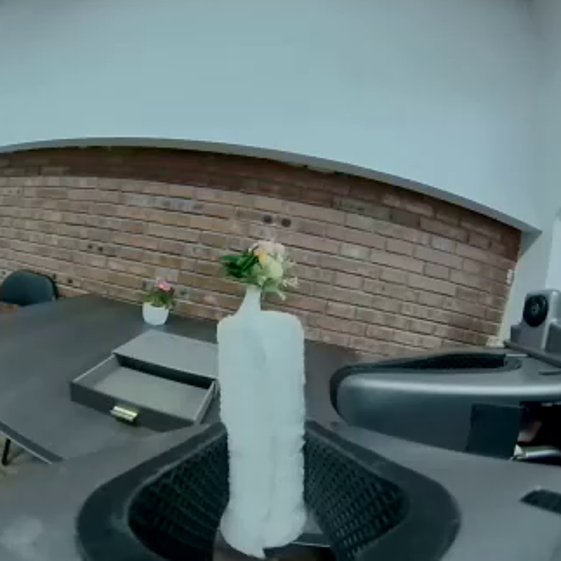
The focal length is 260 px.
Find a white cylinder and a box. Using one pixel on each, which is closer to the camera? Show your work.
White cylinder: pixel (263, 426), depth ≈ 9.6 cm
Box: pixel (145, 382), depth ≈ 51.0 cm
Compare the depths: 9.6 < 51.0
Closer to the camera: white cylinder
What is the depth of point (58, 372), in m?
0.461
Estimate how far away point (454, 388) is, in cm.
8.2
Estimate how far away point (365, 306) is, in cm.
99.7
